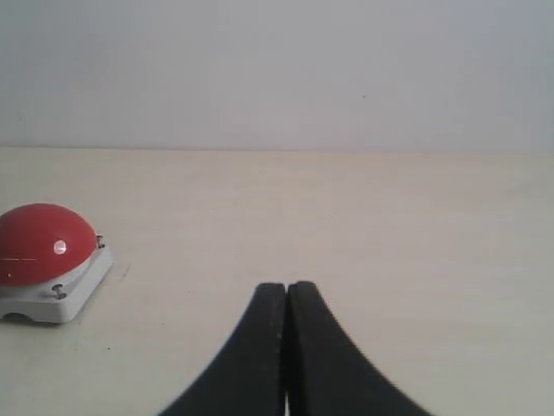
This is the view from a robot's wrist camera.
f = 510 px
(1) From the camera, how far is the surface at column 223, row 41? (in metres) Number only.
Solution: 0.631
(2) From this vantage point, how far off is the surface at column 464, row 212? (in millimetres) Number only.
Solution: 561
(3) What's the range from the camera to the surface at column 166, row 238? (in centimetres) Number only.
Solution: 51.2
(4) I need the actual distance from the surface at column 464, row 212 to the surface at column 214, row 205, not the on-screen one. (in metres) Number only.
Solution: 0.277
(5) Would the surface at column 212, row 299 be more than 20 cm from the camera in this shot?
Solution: Yes
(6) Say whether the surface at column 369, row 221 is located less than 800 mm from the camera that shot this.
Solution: Yes
